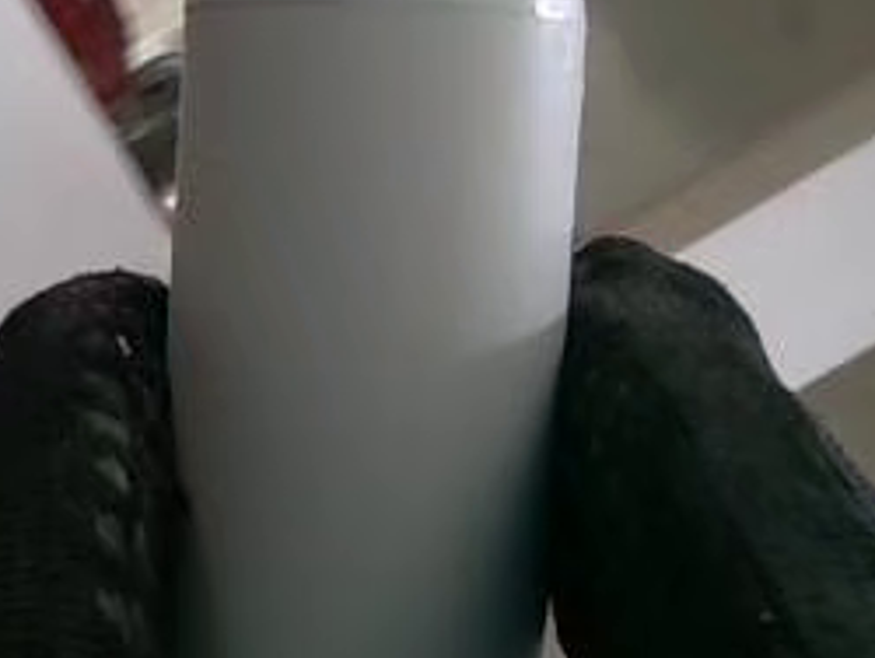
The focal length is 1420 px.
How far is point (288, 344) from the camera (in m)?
0.08
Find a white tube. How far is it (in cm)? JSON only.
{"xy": [386, 71], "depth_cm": 7.9}
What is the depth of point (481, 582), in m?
0.08
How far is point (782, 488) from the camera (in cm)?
6.8
